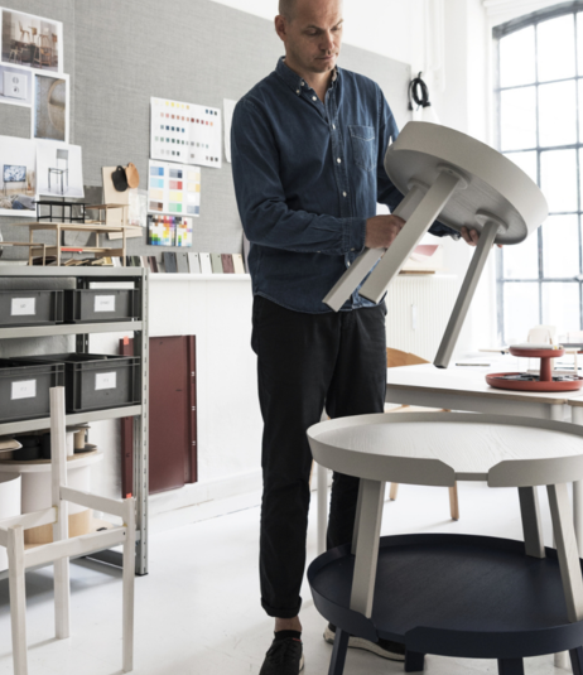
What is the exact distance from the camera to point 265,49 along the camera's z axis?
366 cm

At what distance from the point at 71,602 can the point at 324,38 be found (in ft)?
5.77

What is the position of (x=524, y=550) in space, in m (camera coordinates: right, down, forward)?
(0.51, 0.47, 1.78)

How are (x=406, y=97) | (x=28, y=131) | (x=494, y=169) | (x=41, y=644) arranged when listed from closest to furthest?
1. (x=494, y=169)
2. (x=41, y=644)
3. (x=28, y=131)
4. (x=406, y=97)

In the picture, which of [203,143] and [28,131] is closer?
[28,131]

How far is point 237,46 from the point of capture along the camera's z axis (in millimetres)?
3534

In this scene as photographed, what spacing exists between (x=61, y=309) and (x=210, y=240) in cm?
111

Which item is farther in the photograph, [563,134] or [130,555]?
[563,134]

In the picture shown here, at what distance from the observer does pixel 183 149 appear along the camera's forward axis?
3305mm

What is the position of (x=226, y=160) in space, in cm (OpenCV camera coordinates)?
(-28, -77, 348)

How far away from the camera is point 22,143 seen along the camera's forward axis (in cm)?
274

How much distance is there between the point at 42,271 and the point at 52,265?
10cm

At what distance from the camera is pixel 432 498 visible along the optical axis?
12.0 ft

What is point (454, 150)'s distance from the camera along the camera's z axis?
1302 millimetres

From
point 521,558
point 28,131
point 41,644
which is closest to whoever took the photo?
point 521,558

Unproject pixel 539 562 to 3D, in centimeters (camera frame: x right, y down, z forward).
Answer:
(53, 48, 171)

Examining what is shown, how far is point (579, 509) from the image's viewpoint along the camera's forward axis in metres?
1.92

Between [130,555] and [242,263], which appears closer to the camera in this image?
[130,555]

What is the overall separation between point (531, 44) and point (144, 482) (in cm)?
367

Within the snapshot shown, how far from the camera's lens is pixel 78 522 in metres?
2.43

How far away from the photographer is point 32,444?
2444mm

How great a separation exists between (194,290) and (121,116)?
759mm

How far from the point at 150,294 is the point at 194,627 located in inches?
55.7
